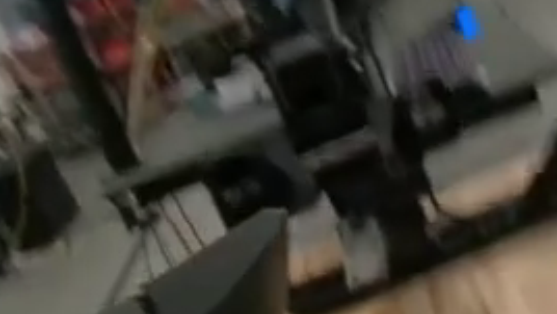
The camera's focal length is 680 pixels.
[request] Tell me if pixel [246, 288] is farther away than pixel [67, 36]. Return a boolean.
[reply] false
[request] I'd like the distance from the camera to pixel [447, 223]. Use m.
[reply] about 0.887 m
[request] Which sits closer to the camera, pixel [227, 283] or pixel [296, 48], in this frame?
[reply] pixel [227, 283]
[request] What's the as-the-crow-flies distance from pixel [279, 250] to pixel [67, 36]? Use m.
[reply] about 1.045 m
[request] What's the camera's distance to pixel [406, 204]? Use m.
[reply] about 0.781 m
